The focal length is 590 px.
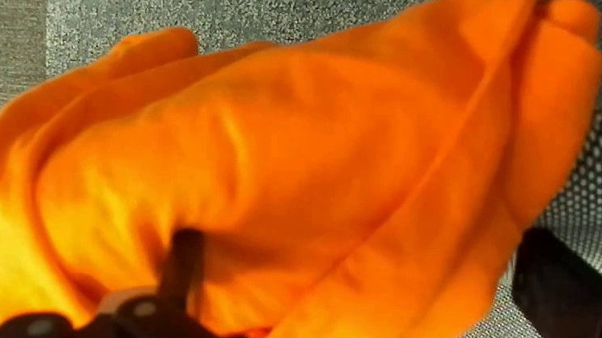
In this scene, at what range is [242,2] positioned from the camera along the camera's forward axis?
0.979 meters

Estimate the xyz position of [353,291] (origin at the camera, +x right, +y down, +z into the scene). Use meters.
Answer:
(0.012, 0.029, 0.140)

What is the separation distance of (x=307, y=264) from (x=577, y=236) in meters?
0.071

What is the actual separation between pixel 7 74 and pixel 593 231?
3.703 ft

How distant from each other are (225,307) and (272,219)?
1.09 inches

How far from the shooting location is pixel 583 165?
143mm

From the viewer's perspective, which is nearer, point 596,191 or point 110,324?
point 110,324

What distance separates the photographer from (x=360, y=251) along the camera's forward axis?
139 mm

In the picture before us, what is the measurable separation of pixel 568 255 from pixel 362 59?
0.220 ft

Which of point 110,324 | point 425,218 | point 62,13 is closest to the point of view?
point 110,324

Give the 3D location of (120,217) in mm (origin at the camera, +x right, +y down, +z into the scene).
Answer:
(-43, 12, 136)

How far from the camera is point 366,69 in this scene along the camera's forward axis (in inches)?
5.58

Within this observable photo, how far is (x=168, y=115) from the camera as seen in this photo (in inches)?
5.61

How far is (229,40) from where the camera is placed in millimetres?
992

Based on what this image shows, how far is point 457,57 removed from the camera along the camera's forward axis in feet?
0.466

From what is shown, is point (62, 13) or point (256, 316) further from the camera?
point (62, 13)

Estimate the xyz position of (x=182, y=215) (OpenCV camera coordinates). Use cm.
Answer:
(-2.8, 1.1, 13.9)

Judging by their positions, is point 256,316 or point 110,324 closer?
point 110,324

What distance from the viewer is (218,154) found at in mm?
137

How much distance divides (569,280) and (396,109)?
55mm

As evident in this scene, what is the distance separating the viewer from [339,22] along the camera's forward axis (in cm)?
95.7

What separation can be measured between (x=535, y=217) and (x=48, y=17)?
1.075 metres

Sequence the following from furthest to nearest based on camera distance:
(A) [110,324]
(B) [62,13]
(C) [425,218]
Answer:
(B) [62,13], (C) [425,218], (A) [110,324]
